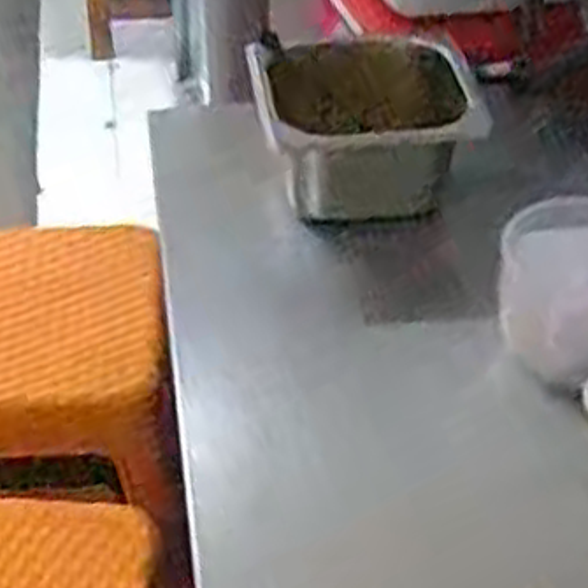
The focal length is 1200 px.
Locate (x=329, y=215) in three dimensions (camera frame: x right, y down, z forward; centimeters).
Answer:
(2.8, -6.3, 94.9)

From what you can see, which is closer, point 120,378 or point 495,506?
point 495,506

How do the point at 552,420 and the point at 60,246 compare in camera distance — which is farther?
the point at 60,246

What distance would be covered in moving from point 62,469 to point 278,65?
1.569 ft

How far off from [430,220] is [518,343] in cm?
13.6

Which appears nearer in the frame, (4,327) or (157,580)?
(157,580)

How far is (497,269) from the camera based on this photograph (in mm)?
856

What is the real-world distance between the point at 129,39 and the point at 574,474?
6.224 ft

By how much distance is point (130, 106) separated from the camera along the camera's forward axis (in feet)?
8.06

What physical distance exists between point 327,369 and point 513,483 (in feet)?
0.60

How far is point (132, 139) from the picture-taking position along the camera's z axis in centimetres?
240.7

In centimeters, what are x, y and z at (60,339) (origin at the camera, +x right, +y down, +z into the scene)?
(-23.2, 4.5, 119.1)

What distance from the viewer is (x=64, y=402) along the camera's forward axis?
3.874 ft

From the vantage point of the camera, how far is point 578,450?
816mm

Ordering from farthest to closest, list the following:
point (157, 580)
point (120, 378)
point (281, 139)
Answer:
point (120, 378)
point (157, 580)
point (281, 139)

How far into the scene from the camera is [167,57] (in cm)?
246.4

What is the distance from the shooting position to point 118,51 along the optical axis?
2541 mm

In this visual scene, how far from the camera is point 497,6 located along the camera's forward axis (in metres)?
1.10

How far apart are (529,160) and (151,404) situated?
0.43 m

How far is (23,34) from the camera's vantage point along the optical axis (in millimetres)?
2464

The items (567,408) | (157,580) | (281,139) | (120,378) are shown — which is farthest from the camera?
(120,378)

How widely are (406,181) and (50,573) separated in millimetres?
439

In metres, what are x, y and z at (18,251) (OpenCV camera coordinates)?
(-0.290, -0.045, 1.252)
